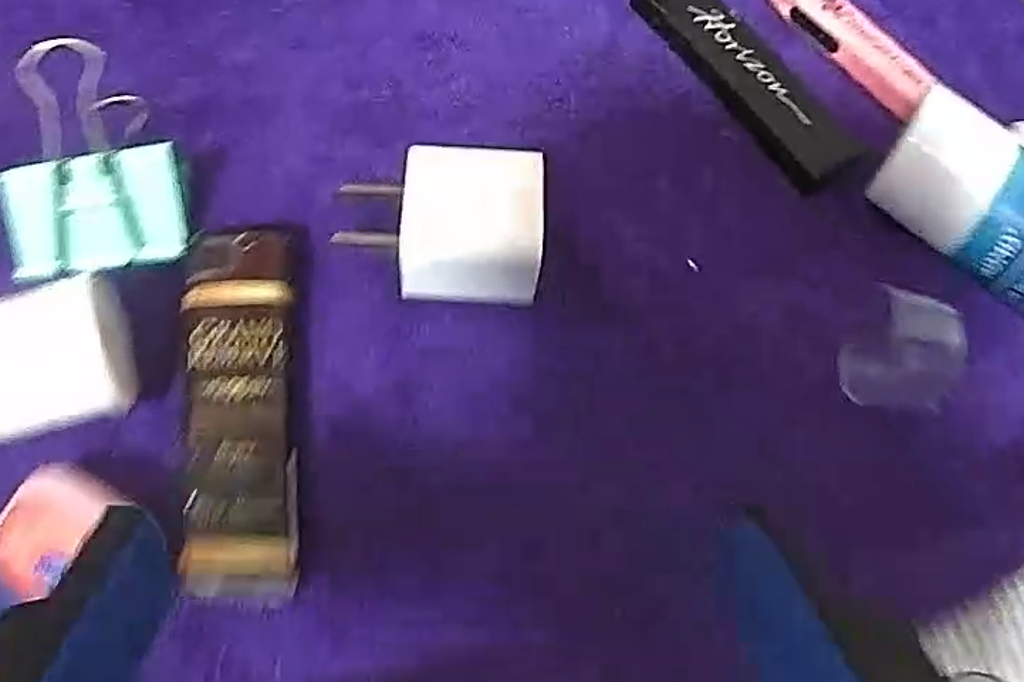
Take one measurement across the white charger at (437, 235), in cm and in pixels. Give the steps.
Physical span: about 3.2 cm
Edge pixels: (434, 300), (443, 146)
Apparent span = sqrt((443 - 434)^2 + (300 - 146)^2) = 154 px
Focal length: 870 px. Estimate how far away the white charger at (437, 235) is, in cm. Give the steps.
Distance = focal length * physical span / apparent span = 870 * 3.2 / 154 = 18.1 cm
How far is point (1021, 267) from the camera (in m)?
0.177
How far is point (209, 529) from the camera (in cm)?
15.6
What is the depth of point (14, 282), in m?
0.189
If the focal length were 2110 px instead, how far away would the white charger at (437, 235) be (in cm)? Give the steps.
Distance = focal length * physical span / apparent span = 2110 * 3.2 / 154 = 43.8 cm
